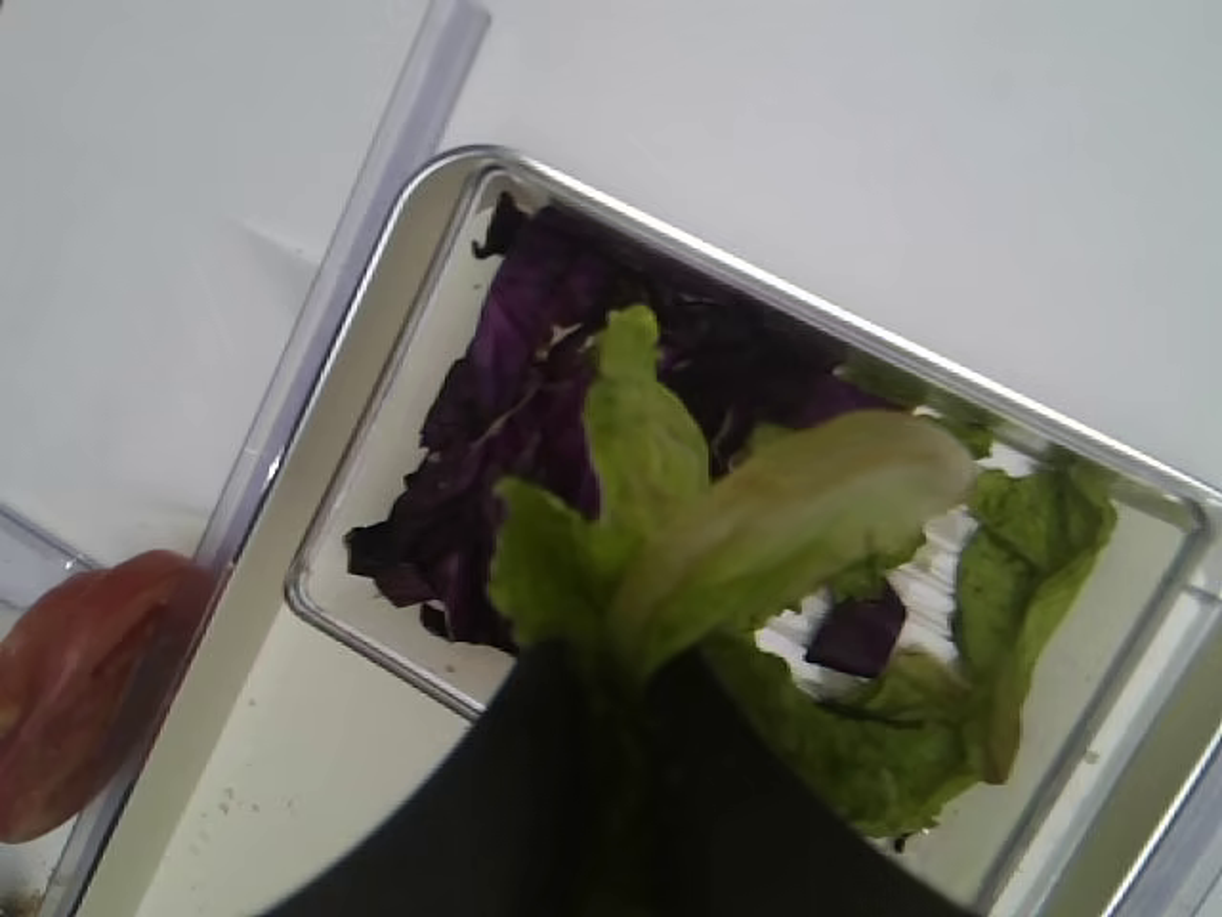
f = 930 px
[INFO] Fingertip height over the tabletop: 0.16 m
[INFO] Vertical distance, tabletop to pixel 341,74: 0.00 m
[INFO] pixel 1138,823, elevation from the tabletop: 0.02 m
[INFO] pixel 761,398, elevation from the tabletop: 0.02 m
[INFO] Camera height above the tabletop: 0.28 m
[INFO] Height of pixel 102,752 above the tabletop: 0.03 m
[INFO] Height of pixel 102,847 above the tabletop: 0.02 m
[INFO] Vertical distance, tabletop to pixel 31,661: 0.06 m
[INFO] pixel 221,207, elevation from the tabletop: 0.00 m
